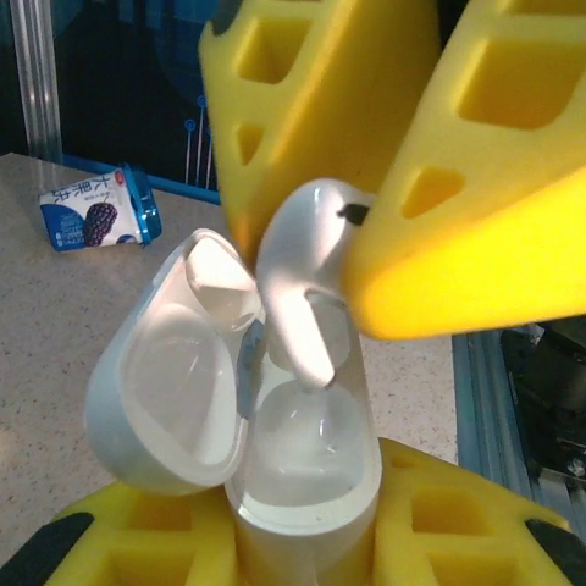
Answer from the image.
| the blue can - width | 7 centimetres |
| estimated 3D distance, the blue can seen at 103,210 to the lid seen at 169,399 | 50 centimetres |
| farther target (the blue can, the lid seen at 169,399) | The blue can |
| the blue can longest visible dimension | 12 centimetres |
